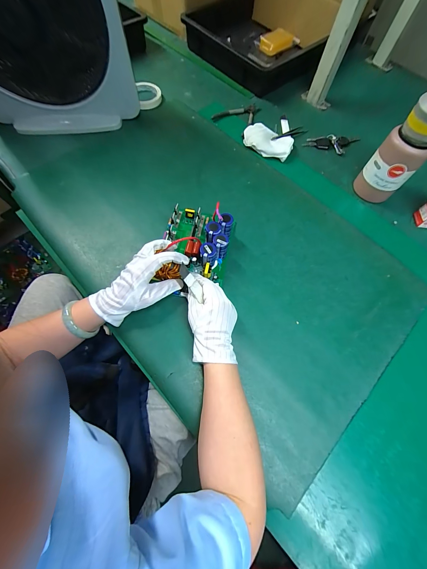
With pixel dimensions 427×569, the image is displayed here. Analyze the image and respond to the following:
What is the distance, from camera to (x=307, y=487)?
1.113 feet

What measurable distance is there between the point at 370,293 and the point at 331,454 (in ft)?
0.972

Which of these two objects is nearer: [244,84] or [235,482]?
[235,482]

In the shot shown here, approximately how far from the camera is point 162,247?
1.328 feet

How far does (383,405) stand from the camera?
384 mm

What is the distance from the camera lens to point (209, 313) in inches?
14.02

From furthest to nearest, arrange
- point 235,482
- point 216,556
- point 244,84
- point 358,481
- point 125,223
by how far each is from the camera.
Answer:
1. point 244,84
2. point 125,223
3. point 358,481
4. point 235,482
5. point 216,556

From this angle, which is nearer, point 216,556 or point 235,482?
point 216,556

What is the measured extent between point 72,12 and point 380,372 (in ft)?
2.760

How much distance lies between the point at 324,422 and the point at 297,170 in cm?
55.0

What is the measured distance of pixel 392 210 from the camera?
554 millimetres

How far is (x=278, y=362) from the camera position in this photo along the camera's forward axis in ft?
1.321

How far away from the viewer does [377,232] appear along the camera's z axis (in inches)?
20.81

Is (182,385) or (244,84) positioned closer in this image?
(182,385)

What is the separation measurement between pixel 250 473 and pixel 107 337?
0.544m

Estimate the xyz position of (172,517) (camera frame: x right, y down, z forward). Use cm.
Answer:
(-4.0, 22.7, 22.6)

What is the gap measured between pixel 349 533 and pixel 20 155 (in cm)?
94.2

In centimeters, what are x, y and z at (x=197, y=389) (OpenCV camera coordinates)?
(-2.5, 17.1, 37.9)

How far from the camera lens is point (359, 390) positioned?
1.282 ft

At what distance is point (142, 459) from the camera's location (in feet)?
1.360

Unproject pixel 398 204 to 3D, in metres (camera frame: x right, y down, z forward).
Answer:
(0.444, -0.192, 0.560)

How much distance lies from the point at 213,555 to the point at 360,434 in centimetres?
27.6

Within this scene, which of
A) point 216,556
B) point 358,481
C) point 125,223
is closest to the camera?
point 216,556
